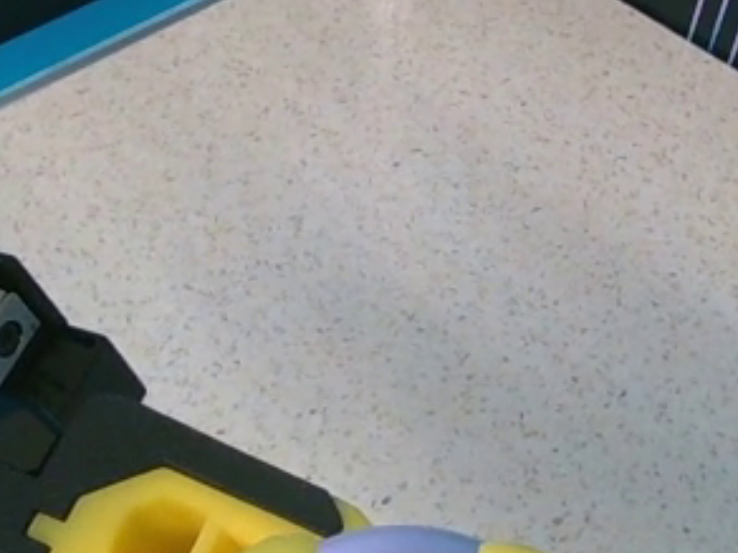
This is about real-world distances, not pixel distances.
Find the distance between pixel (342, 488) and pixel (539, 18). 0.405 m.
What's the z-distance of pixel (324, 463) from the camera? 0.516 m.
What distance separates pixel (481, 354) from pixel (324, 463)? 0.108 m.
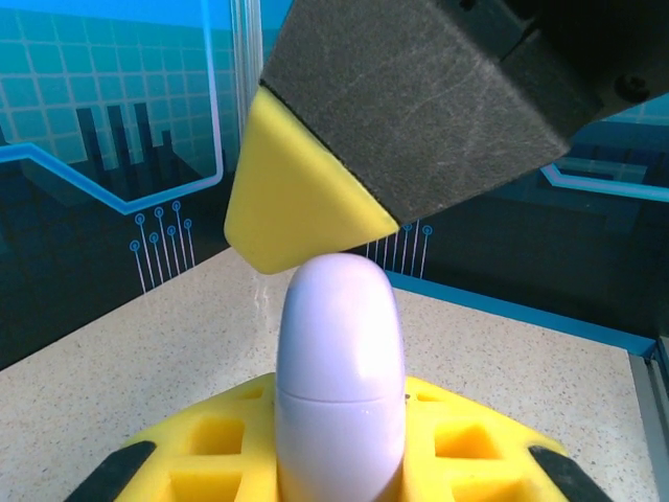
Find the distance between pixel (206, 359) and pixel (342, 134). 0.519 m.
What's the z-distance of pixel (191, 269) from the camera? 0.755 m.
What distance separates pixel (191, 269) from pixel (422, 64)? 0.747 m.
